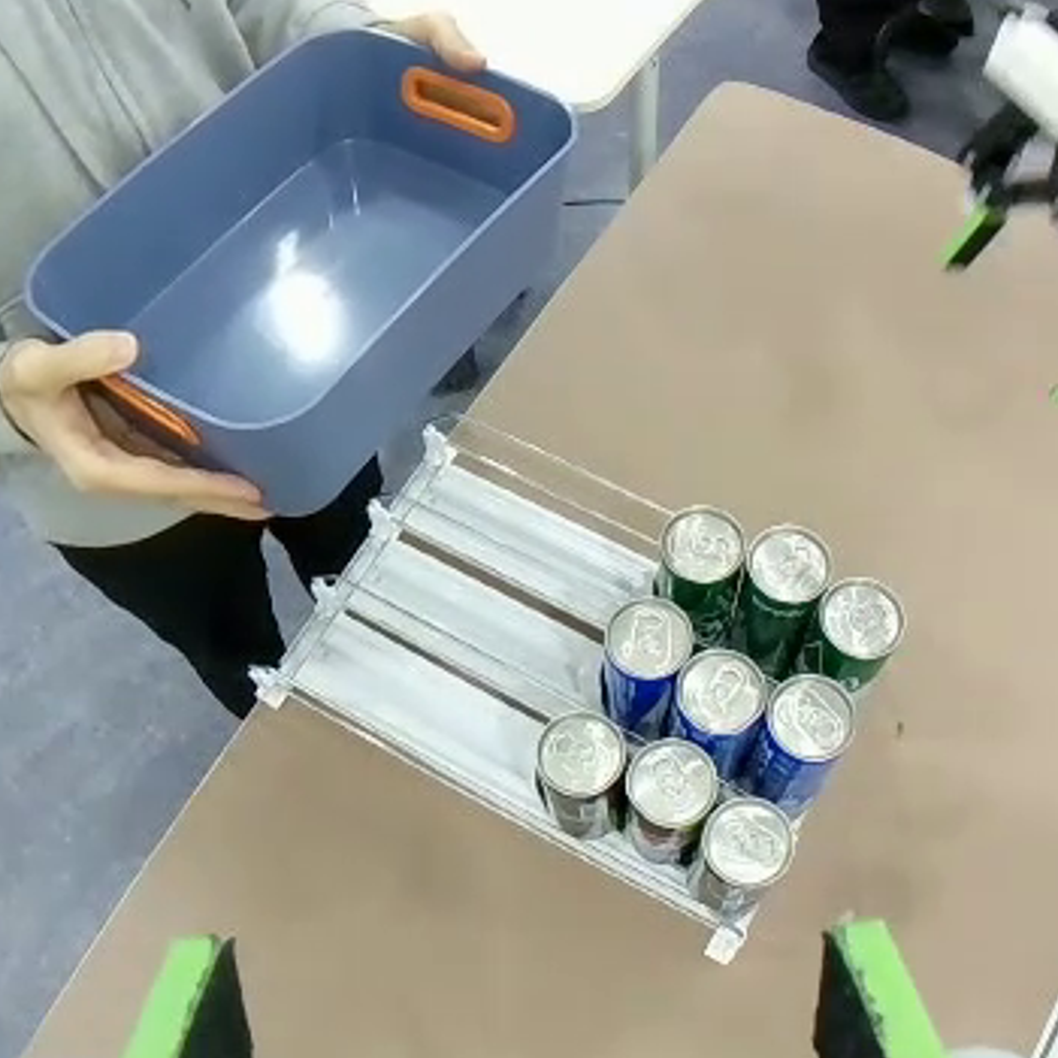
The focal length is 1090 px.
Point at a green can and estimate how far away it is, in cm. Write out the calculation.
Position in the image: (699, 569)
Edges: (660, 572), (739, 580)
Size in the image = sqrt((739 - 660)**2 + (580 - 572)**2) = 79 px
Actual size ~ 4.7 cm
Distance = focal length * actual size / size in the image = 1090 * 4.7 / 79 = 64.8 cm
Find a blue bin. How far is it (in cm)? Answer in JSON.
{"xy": [331, 237], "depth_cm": 64.8}
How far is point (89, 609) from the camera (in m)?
1.820
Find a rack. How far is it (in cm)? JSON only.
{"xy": [457, 633], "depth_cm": 77.8}
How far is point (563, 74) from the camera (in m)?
1.036
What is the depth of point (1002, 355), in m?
0.860
